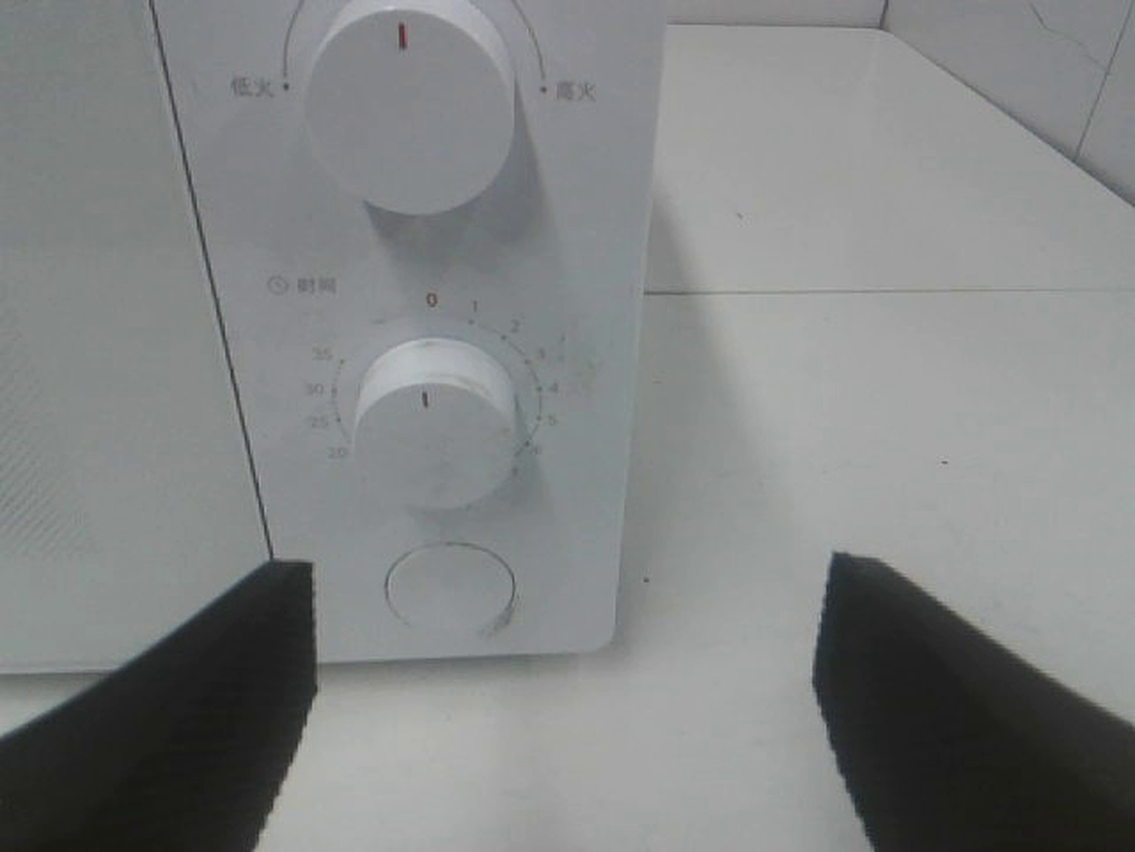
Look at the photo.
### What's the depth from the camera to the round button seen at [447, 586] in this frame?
It's 24.9 centimetres away.

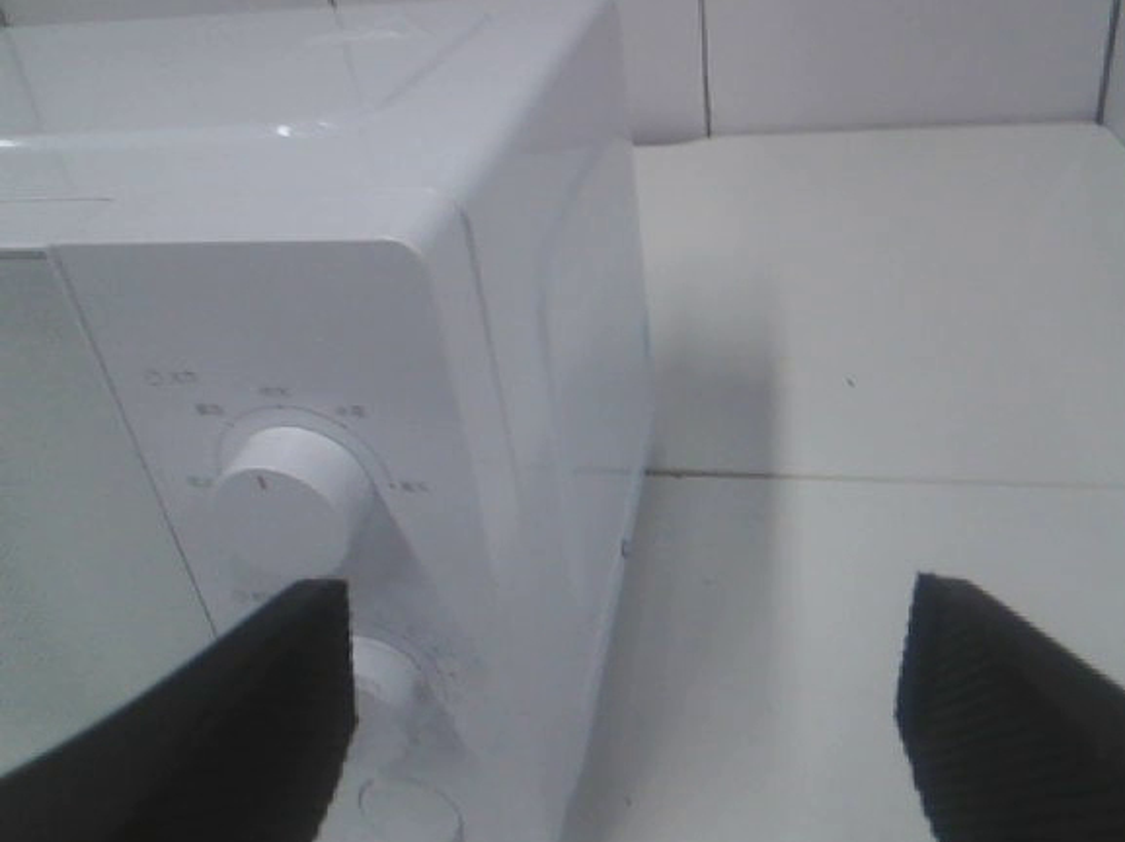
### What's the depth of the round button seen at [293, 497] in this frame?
It's 24.5 centimetres away.

